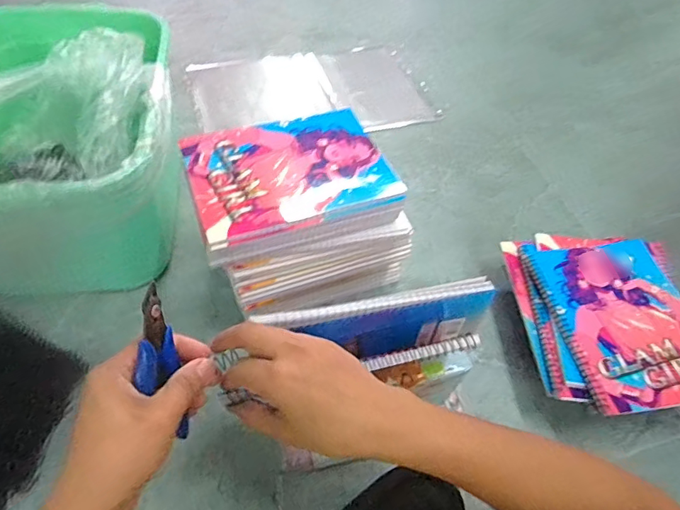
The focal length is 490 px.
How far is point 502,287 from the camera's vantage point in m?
0.622

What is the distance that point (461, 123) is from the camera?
0.840 metres

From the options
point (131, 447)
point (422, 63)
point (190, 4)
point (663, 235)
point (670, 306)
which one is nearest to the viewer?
point (131, 447)

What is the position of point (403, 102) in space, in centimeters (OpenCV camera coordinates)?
(11.4, -27.2, 86.4)

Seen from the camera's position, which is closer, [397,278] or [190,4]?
[397,278]

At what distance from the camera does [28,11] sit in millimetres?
590

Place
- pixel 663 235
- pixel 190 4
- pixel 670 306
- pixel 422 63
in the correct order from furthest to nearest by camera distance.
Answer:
pixel 190 4 > pixel 422 63 > pixel 663 235 > pixel 670 306

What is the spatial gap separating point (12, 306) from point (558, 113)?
865 mm

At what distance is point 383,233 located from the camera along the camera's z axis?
1.700 feet

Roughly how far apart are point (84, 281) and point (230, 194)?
0.753ft

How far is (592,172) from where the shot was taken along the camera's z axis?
0.784m

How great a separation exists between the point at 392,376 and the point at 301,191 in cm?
19.9

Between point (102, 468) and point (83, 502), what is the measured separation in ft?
0.059

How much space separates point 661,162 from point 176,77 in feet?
2.883

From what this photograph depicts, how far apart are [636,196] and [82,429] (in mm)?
815

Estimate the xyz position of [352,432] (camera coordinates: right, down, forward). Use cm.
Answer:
(0.8, 11.0, 29.9)

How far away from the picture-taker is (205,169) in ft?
1.618

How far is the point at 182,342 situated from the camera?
333 mm

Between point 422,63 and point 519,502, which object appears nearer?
point 519,502

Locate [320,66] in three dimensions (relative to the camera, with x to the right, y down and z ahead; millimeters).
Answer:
(-37, -363, 934)

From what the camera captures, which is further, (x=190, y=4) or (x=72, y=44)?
(x=190, y=4)

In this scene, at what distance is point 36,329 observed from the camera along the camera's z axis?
54.2 centimetres

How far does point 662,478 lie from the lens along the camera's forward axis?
1.668 ft
